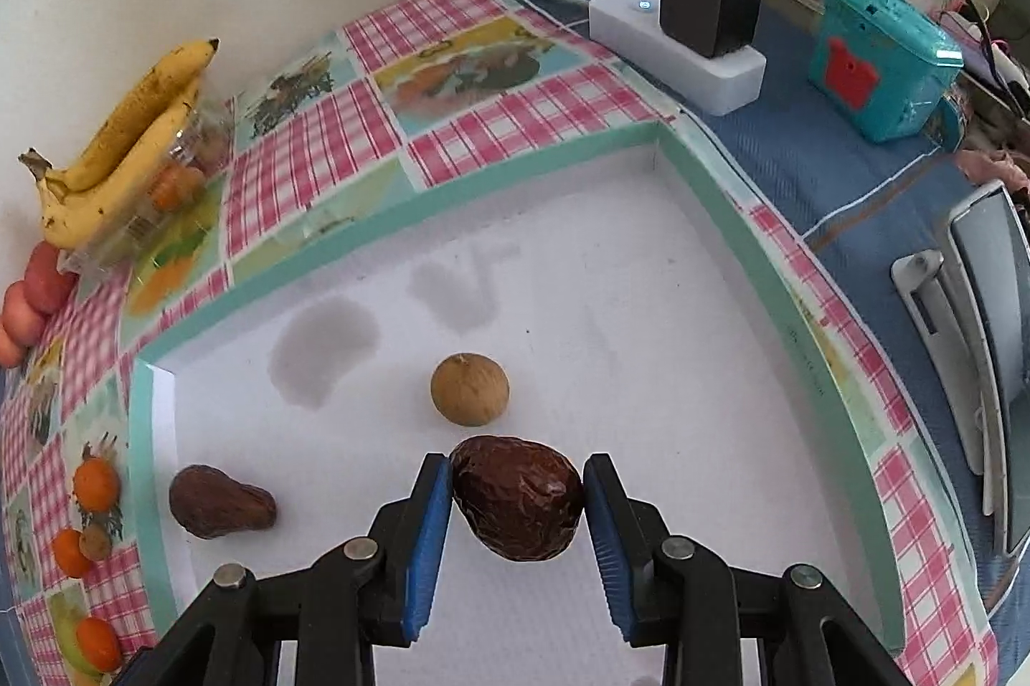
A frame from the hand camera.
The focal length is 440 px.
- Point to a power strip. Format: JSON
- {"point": [677, 51]}
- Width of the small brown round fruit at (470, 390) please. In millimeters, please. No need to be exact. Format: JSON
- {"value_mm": 27}
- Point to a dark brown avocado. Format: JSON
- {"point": [519, 507]}
